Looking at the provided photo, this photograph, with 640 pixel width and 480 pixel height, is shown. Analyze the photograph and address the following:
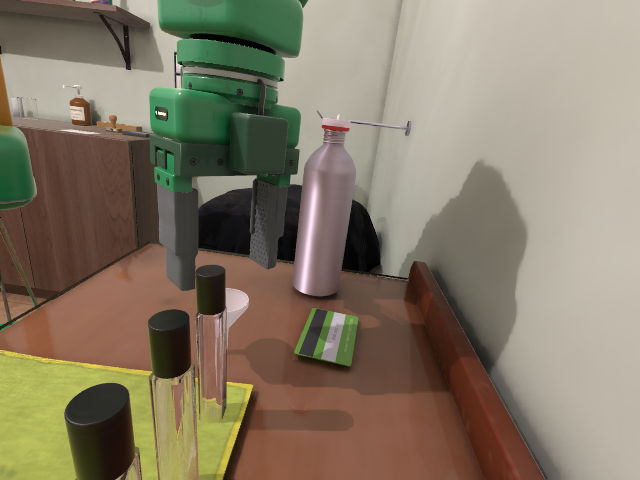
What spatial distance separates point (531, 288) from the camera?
24.5 centimetres

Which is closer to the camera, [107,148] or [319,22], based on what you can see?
[107,148]

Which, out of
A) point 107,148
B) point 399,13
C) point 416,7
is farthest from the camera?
point 399,13

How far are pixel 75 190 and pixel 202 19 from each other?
59.05 inches

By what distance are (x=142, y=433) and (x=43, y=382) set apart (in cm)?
9.5

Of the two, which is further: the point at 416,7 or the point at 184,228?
the point at 416,7

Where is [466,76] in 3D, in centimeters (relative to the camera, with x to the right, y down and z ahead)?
(20.1, -22.5, 45.7)

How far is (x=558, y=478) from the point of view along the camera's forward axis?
194 millimetres

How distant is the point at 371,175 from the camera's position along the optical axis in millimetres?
1681

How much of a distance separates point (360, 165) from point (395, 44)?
21.49 inches

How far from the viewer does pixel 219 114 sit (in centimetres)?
20.4

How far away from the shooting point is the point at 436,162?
1.792 feet

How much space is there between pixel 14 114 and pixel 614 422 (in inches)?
91.50

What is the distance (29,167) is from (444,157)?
0.763m

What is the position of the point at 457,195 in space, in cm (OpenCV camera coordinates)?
(17.6, -5.7, 42.7)

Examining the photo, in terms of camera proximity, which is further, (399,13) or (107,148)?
(399,13)

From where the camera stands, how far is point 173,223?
0.722ft

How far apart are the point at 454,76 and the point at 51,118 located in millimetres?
2044

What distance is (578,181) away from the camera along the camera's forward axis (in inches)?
8.34

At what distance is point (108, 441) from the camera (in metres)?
0.102

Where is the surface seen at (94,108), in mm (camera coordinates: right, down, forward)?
(-1147, -669, 1691)

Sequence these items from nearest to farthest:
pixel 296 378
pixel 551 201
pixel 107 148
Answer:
1. pixel 551 201
2. pixel 296 378
3. pixel 107 148

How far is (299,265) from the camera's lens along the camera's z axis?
0.412 m
